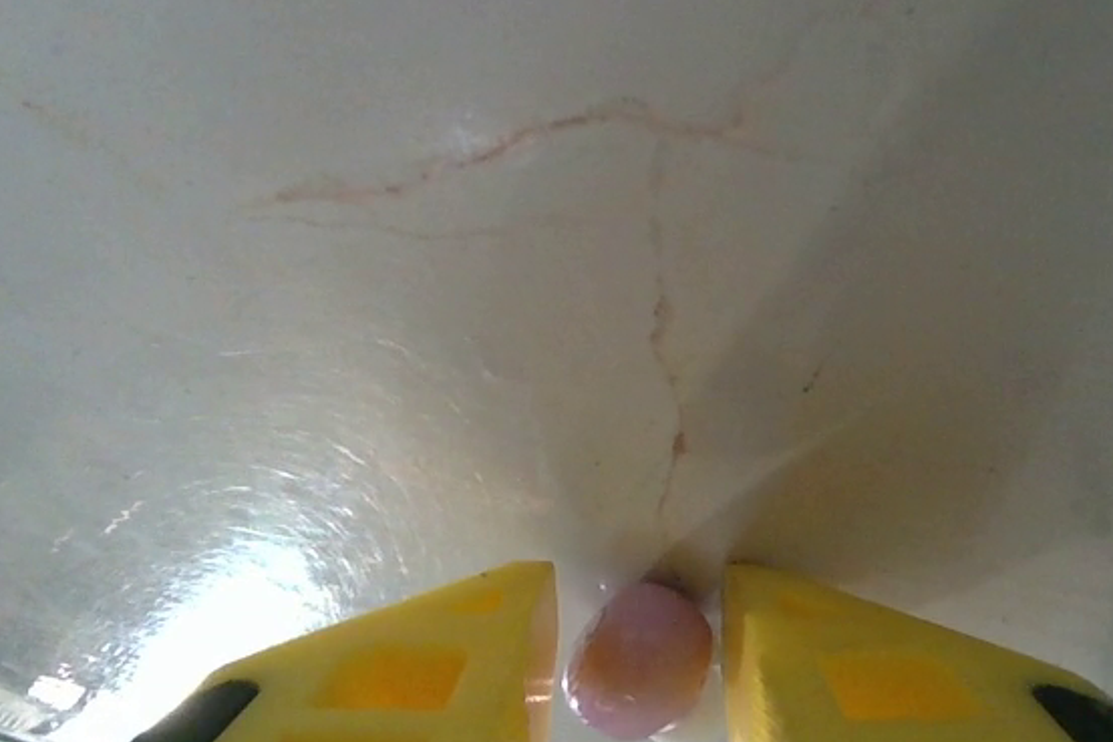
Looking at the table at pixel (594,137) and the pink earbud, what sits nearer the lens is the table.
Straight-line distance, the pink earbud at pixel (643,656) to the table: 59 mm.
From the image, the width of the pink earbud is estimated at 16 mm.
